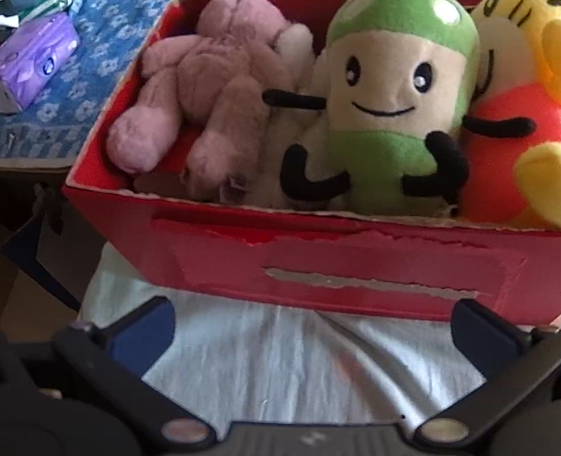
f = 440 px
In this image, the depth of the spot at (362, 350) is roughly 27.5 cm.
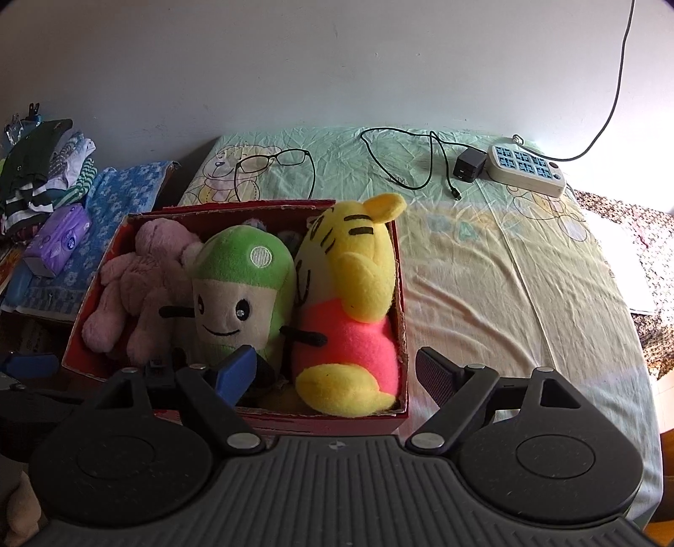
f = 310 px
In this image, the depth of the spot at (588, 133) is roughly 56.3 cm.
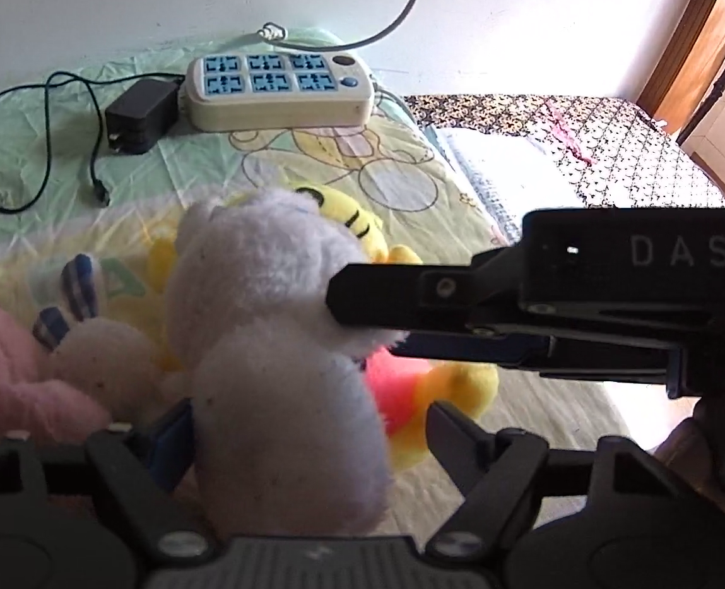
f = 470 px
In this image, the depth of the spot at (211, 292) is roughly 13.3 cm.
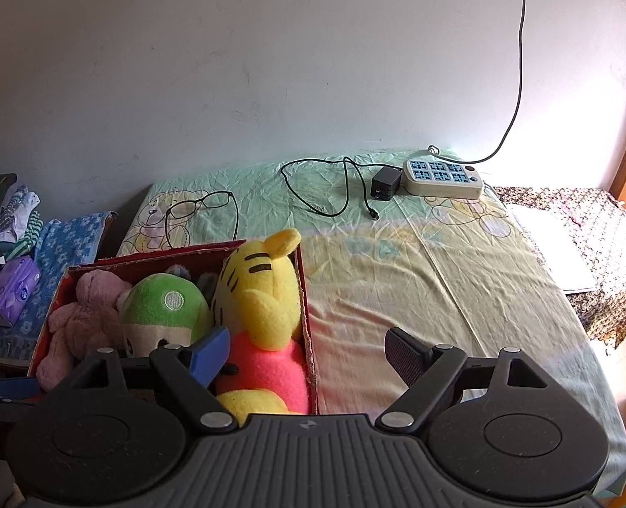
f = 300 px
In this image, the depth of the spot at (553, 269) is roughly 55.1 cm.
